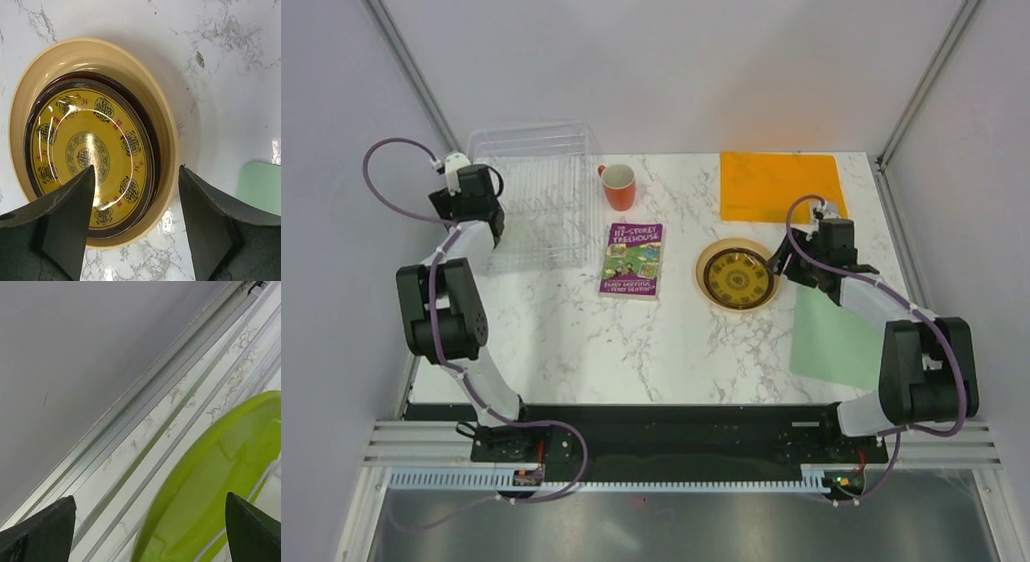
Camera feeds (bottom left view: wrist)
<question>What's the approach distance from the fingertips to the lime-green plate at (212, 488)?</question>
<answer>Something like 0.4in.</answer>
<question>How much lateral travel brings the tool tip in line with the lime-green plate at (212, 488)?</question>
<answer>My estimate is 1.2in right.</answer>
